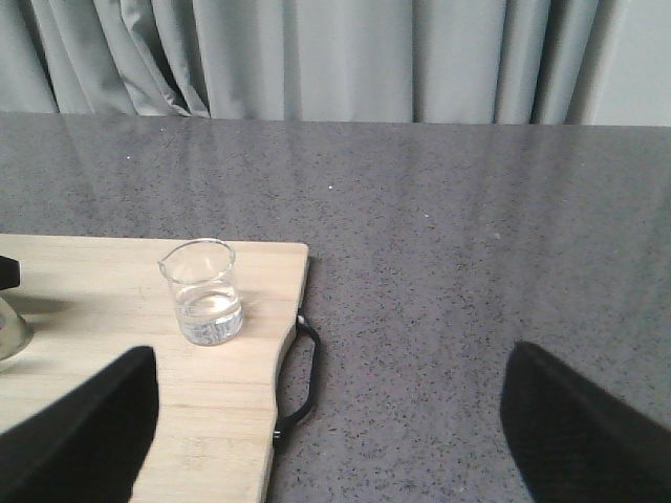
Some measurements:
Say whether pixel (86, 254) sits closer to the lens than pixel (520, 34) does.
yes
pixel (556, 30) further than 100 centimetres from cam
no
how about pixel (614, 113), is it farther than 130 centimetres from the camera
no
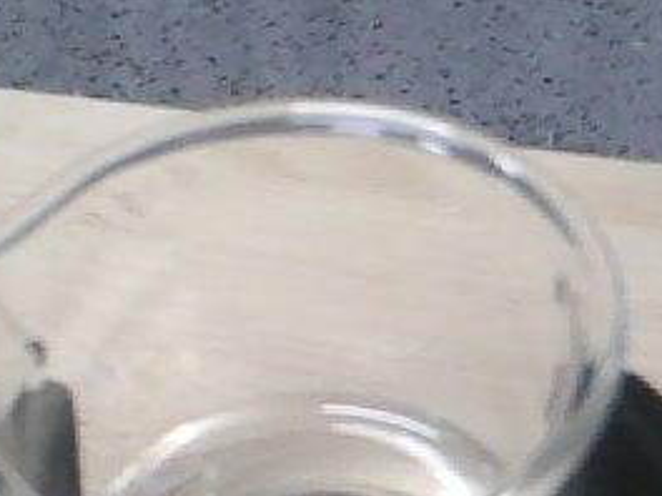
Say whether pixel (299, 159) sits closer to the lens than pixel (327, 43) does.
yes
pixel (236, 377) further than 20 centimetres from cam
no
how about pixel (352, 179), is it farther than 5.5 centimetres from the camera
yes
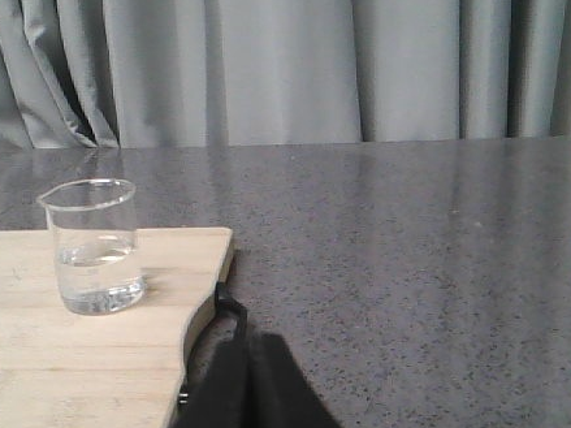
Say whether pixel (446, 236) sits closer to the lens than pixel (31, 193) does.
yes
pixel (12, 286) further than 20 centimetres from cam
yes
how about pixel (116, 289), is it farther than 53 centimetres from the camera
no
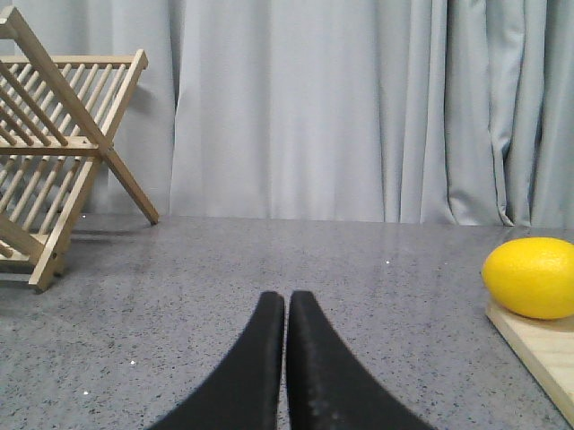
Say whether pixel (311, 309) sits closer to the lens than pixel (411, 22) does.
yes
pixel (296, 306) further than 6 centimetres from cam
yes
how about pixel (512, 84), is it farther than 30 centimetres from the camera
yes
